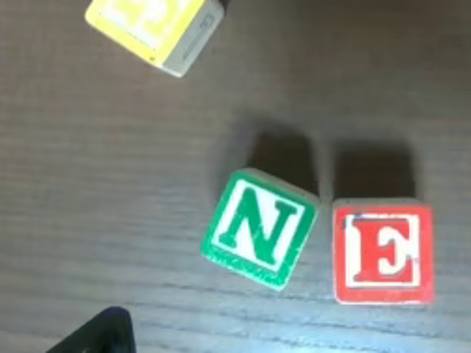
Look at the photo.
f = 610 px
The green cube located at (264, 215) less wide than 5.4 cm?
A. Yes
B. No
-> A. Yes
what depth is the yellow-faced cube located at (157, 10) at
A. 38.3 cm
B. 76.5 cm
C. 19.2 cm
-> C. 19.2 cm
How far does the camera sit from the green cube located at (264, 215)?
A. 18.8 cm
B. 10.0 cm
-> A. 18.8 cm
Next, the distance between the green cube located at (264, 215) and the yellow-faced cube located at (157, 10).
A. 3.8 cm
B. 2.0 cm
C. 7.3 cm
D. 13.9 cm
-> C. 7.3 cm
